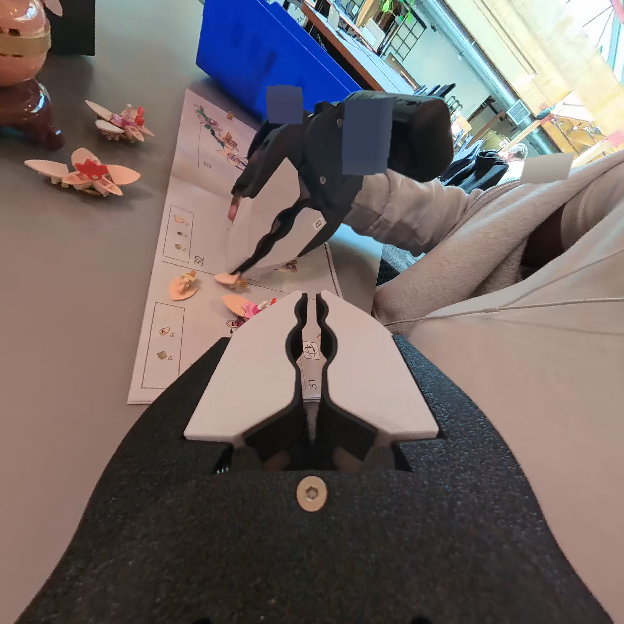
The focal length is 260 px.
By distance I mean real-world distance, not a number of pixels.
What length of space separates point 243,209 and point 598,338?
0.860ft

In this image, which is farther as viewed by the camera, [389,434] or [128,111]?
[128,111]

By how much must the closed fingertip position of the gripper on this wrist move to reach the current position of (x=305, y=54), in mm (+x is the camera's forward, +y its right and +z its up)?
(186, -9, 316)

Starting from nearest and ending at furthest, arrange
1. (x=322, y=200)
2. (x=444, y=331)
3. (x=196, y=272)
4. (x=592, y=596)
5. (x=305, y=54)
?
(x=592, y=596) → (x=196, y=272) → (x=322, y=200) → (x=444, y=331) → (x=305, y=54)

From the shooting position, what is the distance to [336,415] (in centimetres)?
7.0

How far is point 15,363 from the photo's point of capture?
115mm

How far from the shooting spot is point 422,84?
462.1 cm

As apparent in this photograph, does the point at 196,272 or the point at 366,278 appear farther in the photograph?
the point at 366,278

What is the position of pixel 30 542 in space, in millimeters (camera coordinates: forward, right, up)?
(93, -100, -82)

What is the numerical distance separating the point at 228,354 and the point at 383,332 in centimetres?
5.6

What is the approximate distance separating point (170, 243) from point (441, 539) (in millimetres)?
217

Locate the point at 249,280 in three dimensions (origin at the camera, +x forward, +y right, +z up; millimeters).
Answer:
(220, -53, 27)

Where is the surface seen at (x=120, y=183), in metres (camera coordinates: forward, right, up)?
(0.184, -0.134, 0.090)

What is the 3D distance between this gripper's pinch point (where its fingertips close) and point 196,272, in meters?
0.102

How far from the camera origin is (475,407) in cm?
7.0

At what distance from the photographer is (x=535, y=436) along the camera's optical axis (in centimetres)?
16.9

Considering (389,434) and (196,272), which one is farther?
(196,272)

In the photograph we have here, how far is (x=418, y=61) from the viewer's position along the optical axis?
182.27 inches

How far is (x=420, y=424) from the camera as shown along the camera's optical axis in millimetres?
66

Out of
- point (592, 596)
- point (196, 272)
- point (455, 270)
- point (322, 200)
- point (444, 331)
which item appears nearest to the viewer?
point (592, 596)

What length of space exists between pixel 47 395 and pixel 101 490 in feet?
0.312

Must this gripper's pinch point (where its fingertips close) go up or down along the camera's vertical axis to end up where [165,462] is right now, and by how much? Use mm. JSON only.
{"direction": "down", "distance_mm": 43}

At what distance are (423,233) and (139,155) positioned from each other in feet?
1.039

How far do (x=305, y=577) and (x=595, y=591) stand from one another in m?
0.187

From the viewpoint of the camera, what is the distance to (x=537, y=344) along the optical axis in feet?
0.659

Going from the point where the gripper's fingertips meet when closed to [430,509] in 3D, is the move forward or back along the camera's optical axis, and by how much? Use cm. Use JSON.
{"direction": "back", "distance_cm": 9.7}

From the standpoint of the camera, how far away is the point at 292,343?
9.5cm
